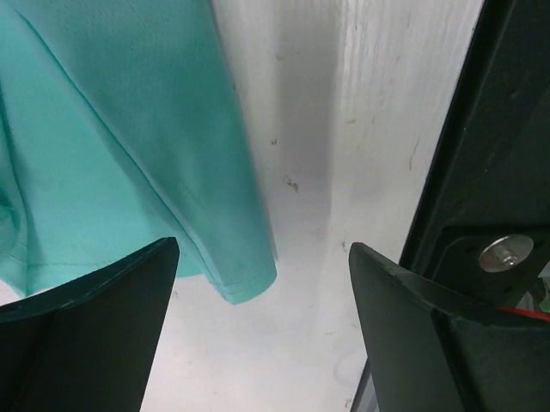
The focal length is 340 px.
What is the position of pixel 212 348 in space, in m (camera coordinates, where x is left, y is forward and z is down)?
(0.044, 0.246, 0.102)

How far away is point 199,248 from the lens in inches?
7.13

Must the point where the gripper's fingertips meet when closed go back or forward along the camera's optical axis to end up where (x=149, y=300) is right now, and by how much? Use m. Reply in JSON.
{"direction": "back", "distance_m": 0.032}

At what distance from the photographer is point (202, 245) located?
180 millimetres

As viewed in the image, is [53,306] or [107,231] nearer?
[53,306]

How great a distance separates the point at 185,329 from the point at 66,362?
16.3 centimetres

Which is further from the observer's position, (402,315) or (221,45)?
(221,45)

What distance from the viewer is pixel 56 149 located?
5.47 inches

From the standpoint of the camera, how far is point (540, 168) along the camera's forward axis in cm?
16.3

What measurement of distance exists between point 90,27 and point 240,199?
0.088m

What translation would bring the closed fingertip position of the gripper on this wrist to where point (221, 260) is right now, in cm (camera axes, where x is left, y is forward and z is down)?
(2.4, 3.9, 1.1)

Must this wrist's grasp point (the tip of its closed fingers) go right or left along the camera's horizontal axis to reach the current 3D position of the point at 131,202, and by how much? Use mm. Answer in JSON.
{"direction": "left", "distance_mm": 62}

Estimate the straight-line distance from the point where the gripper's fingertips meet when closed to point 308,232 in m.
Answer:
0.039

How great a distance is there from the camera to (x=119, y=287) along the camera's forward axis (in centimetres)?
9.6

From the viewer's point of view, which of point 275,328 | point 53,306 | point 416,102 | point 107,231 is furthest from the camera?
point 275,328

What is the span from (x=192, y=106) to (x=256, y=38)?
0.035 m

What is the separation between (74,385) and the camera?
75 millimetres

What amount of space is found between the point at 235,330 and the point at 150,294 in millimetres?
127

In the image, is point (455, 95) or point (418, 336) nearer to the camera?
point (418, 336)

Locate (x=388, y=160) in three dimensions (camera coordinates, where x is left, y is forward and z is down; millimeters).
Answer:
(-53, 155, -23)

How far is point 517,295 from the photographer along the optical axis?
0.222 m

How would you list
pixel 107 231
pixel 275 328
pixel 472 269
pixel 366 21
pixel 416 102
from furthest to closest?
pixel 275 328 > pixel 472 269 > pixel 107 231 > pixel 416 102 > pixel 366 21

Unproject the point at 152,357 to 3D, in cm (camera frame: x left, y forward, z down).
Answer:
(4.4, 12.3, 5.4)

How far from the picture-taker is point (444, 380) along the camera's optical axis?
0.066m

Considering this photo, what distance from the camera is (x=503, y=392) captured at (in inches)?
2.11

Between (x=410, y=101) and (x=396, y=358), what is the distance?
10.0 centimetres

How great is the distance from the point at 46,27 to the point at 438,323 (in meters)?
0.143
